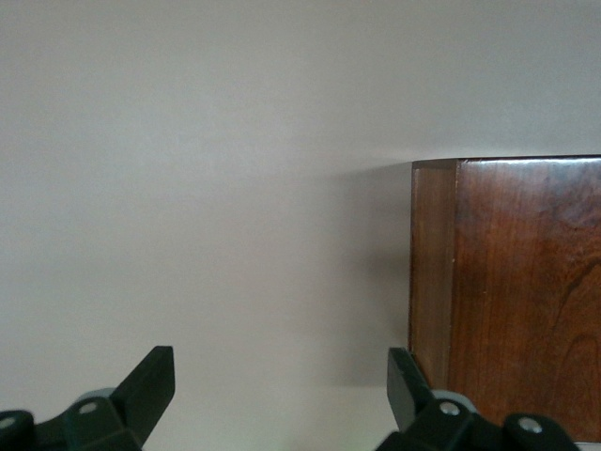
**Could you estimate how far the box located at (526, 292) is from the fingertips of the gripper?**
approx. 0.359 m

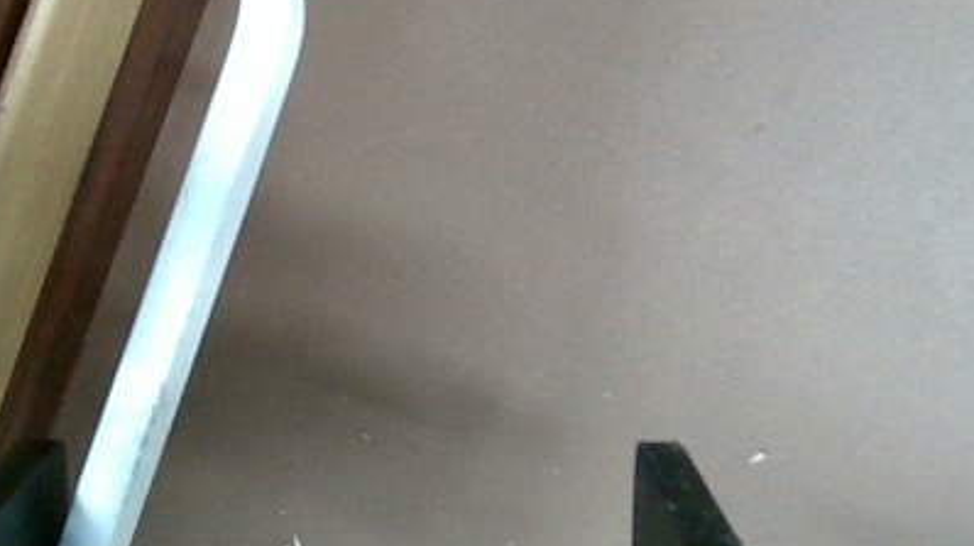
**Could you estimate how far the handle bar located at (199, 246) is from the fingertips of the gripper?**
approx. 0.059 m

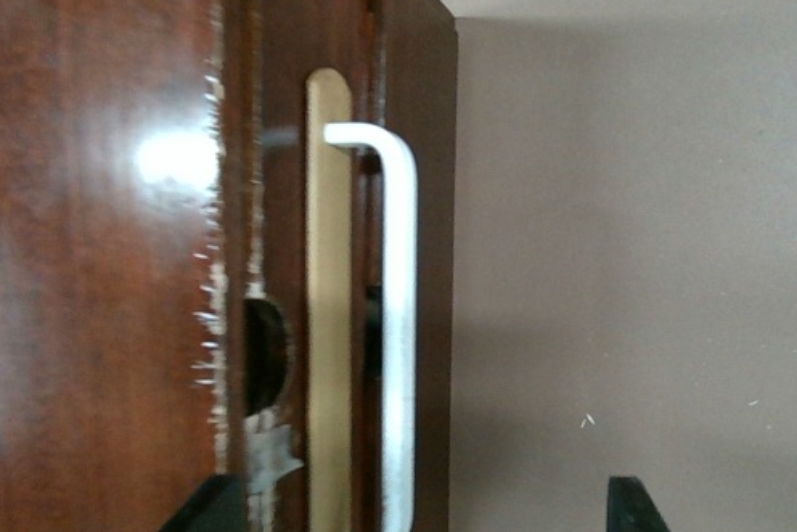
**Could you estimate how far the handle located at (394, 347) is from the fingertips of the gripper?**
approx. 0.069 m

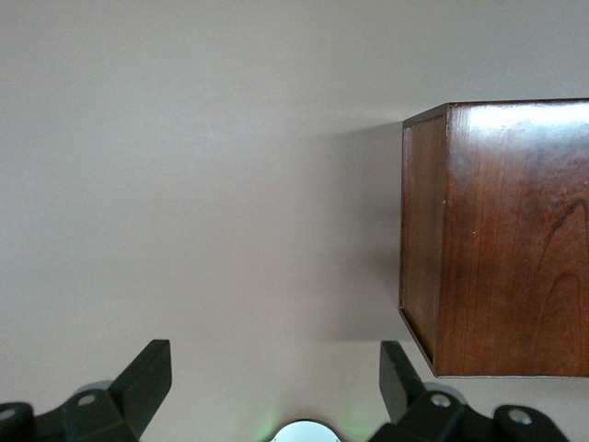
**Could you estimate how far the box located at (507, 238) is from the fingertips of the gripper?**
approx. 0.371 m

